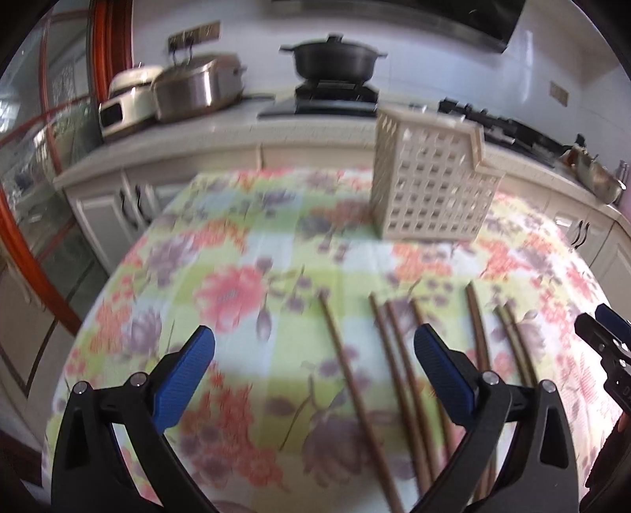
the spot at x=176, y=315 depth value = 20.3cm
camera proximity the spot at x=402, y=244 vs the spot at x=312, y=158 = the spot at x=402, y=244
the spot at x=221, y=159 range from camera = 43.5cm
farther target (the spot at x=249, y=228, the spot at x=139, y=293) = the spot at x=249, y=228
the spot at x=161, y=283 range from camera = 23.2cm
